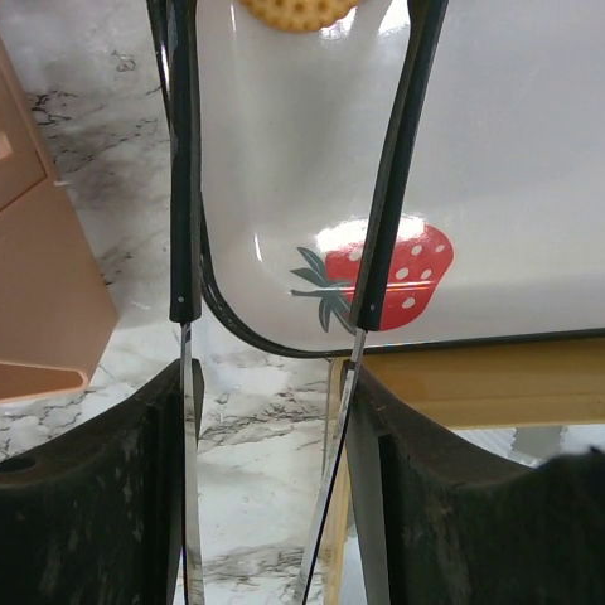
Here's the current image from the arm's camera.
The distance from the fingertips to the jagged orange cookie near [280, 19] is 11 cm.
